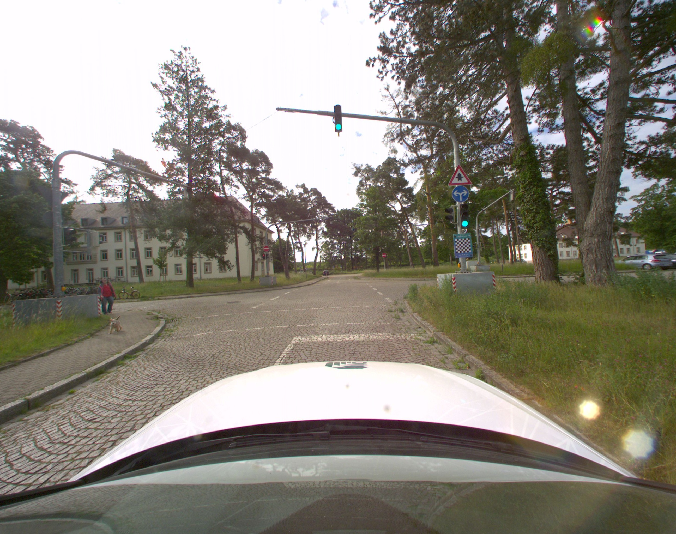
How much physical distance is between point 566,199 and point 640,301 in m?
34.9

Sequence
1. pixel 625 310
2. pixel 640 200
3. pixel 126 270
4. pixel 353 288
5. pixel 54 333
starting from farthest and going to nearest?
pixel 640 200
pixel 126 270
pixel 353 288
pixel 54 333
pixel 625 310

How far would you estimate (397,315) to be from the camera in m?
7.75

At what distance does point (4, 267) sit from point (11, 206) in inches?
253

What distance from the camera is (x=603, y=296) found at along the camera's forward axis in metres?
6.36

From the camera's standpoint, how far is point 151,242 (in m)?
50.0

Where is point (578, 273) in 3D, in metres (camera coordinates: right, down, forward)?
(8.21, 0.26, 8.80)

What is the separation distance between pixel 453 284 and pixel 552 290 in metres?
2.66

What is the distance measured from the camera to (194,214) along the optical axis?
25302 mm

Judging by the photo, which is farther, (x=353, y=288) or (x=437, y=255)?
(x=437, y=255)

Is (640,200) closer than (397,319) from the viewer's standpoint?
No

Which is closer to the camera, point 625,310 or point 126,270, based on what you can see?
point 625,310

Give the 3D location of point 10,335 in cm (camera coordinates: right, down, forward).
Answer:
(-753, 156, 573)

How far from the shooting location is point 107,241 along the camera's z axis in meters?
50.1

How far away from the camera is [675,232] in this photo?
68.1 meters

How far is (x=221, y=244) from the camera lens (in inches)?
876

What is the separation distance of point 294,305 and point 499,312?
27.2 ft

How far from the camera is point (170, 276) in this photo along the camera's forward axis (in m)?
49.8

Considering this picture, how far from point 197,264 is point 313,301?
152 feet

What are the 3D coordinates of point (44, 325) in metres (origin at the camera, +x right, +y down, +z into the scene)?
(-7.92, 1.58, 6.73)

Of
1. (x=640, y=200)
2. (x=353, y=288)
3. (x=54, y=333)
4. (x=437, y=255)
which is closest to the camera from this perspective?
(x=54, y=333)

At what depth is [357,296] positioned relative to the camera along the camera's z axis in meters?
13.3

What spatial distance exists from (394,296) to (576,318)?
8292 millimetres
